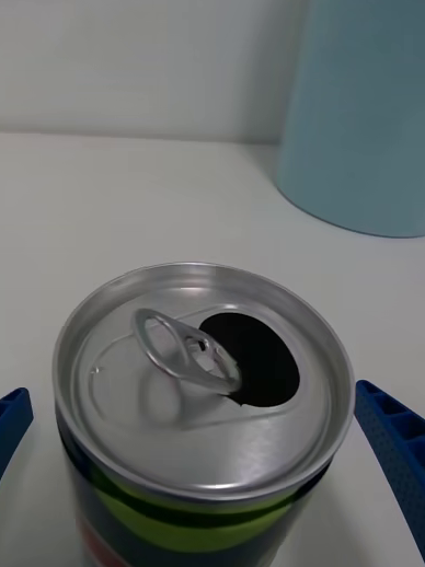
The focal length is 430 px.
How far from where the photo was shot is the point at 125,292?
3.51 inches

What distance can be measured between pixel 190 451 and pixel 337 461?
0.128 meters

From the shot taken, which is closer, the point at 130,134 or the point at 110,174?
the point at 110,174

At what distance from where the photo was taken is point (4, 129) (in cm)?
40.0

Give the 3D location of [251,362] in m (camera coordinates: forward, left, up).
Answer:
(0.082, -0.007, -0.015)

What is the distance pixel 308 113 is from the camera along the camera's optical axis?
0.308 m

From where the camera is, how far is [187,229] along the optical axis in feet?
0.986

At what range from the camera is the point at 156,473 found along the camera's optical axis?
0.202 feet

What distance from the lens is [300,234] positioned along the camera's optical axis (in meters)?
0.314

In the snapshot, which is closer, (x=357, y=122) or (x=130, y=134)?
(x=357, y=122)

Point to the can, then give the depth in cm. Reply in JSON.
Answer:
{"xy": [205, 438], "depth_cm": 6.7}

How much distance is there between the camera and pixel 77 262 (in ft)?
0.841

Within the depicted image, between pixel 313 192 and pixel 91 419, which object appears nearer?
pixel 91 419

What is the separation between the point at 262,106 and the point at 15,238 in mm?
272

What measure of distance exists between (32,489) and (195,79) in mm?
363

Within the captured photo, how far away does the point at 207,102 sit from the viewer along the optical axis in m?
0.410

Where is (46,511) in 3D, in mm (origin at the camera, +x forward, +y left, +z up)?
(145, 57, -78)

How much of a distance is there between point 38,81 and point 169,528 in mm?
412
